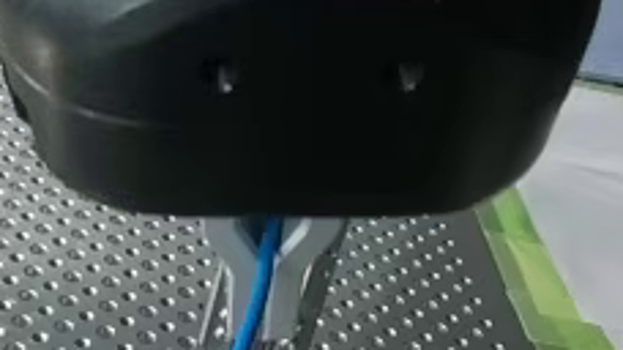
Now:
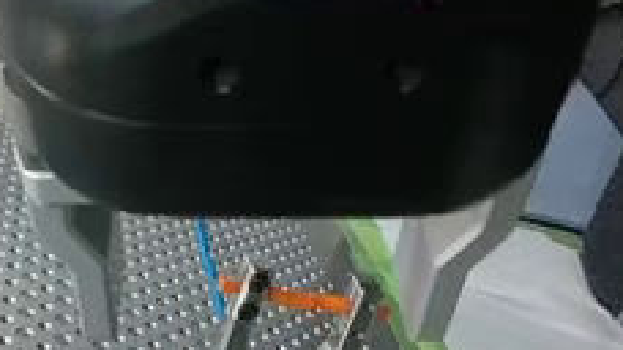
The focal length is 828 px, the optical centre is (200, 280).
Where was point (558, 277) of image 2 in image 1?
out of view
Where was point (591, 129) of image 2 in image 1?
out of view
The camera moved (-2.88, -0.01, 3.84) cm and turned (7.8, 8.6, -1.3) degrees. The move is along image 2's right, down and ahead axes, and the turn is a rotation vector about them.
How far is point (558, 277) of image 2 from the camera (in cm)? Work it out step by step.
Match in image 1: out of view, so can't triangulate
Depth ≈ 79.7 cm
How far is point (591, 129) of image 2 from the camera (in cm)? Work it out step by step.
Match in image 1: out of view, so can't triangulate
Depth ≈ 112.9 cm
